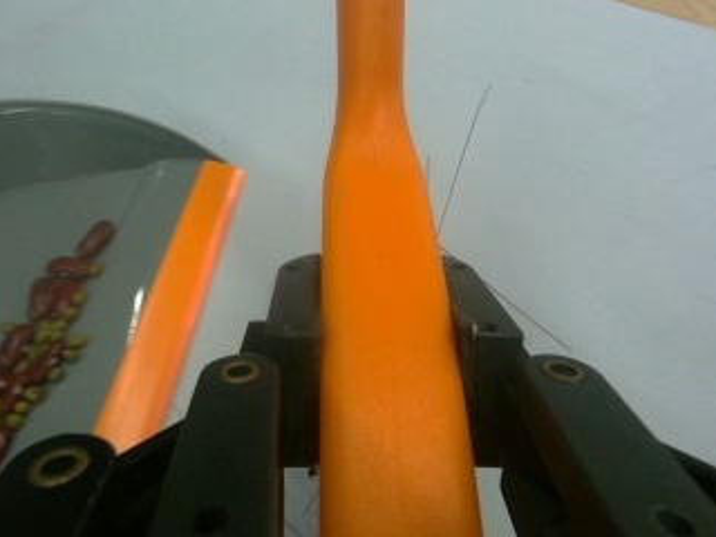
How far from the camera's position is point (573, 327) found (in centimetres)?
16.0

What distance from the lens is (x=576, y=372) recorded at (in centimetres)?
7.3

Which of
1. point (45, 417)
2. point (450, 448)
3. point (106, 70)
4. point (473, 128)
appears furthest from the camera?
point (106, 70)

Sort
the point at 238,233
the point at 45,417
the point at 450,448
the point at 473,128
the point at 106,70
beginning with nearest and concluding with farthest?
the point at 450,448
the point at 45,417
the point at 238,233
the point at 473,128
the point at 106,70

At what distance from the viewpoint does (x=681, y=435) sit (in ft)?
0.46

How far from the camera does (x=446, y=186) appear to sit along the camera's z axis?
0.637ft

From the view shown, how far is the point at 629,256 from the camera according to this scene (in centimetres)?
17.6

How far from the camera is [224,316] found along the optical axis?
16.1 cm

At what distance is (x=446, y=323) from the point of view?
8.4cm

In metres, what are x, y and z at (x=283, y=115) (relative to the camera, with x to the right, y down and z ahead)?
(-0.034, -0.070, 0.219)

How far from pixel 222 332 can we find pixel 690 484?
0.432ft

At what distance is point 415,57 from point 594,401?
0.715 ft

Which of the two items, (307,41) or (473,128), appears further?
(307,41)

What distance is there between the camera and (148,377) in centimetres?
14.3

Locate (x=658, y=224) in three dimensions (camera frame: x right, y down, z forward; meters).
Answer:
(0.110, -0.016, 0.184)

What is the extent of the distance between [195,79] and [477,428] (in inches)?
8.66

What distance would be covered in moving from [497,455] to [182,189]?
0.16 m

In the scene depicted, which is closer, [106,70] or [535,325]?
[535,325]

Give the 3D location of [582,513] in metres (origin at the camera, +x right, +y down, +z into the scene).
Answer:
(0.023, 0.026, 0.052)

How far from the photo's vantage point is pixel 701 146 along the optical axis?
0.21m

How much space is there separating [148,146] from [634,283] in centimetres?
19.3

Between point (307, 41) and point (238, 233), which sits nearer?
point (238, 233)

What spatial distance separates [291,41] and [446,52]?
3.15 inches
